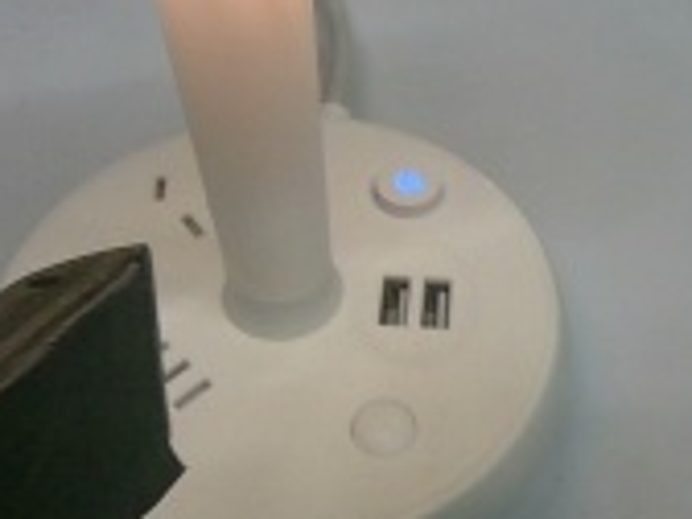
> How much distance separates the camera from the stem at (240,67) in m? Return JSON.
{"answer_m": 0.135}
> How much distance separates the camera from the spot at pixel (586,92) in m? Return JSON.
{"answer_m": 0.273}
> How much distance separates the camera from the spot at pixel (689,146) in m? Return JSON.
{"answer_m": 0.256}
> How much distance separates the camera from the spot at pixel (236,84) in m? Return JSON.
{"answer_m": 0.137}
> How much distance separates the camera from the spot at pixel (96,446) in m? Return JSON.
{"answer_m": 0.083}
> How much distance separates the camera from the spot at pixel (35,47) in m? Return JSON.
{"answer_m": 0.293}
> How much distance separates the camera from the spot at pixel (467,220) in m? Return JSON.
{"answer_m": 0.200}
